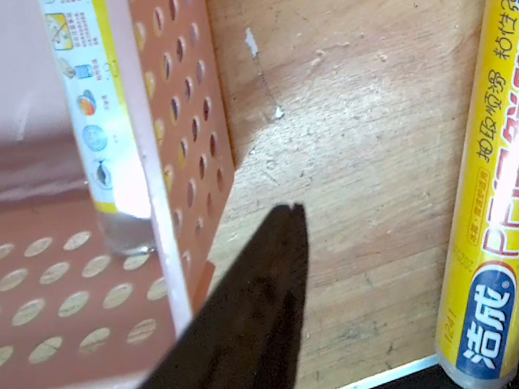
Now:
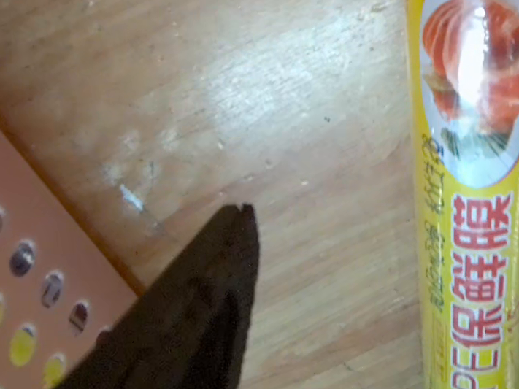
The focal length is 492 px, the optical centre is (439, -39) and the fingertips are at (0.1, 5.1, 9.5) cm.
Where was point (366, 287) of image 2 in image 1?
[405, 183]
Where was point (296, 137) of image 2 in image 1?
[389, 15]
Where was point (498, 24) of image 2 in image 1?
out of view
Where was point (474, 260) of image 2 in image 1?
out of view
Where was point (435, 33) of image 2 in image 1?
out of view
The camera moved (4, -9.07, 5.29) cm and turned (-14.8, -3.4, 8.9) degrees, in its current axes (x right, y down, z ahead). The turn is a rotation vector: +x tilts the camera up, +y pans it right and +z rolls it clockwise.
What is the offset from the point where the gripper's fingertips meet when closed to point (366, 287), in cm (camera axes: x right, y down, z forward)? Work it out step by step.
In image 1: (405, 183)
Lens distortion: small
With the camera's turn undone = (405, 183) rotated by (14.8, 3.4, -8.9) degrees = (458, 44)
Disparity in y = 44 − 287 = -243 px
Pixels from centre = 44 − (-39) = 83 px
Depth = (focal length × move down − pixels from centre × move ahead) / disparity = (492 × (-9.07) − 83 × 5.29) / (-243) = (-4462.44 − 439.07) / (-243) = -4901.51 / (-243) = 20.2 cm
Right of the camera ≈ -3.0 cm
Down from the camera ≈ 12.5 cm
From the fingertips = (right, down, depth) − fingertips = (-3.0, 12.5, 20.2) − (0.1, 5.1, 9.5) = (-3.1, 7.4, 10.7) cm
Would closing now pinch that exact spot? no
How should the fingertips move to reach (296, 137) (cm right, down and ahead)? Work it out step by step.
In image 1: (389, 15)
Lens distortion: small
With the camera's turn undone = (389, 15) rotated by (14.8, 3.4, -8.9) degrees = (417, -107)
Disparity in y = -107 − 137 = -244 px
Pixels from centre = -107 − (-39) = -68 px
Depth = (focal length × move down − pixels from centre × move ahead) / disparity = (492 × (-9.07) − (-68) × 5.29) / (-244) = (-4462.44 − (-359.72)) / (-244) = -4102.72 / (-244) = 16.8 cm
Right of the camera ≈ -4.9 cm
Down from the camera ≈ 5.6 cm
From the fingertips = (right, down, depth) − fingertips = (-4.9, 5.6, 16.8) − (0.1, 5.1, 9.5) = (-5.0, 0.5, 7.3) cm
Would closing now pinch that exact spot? no
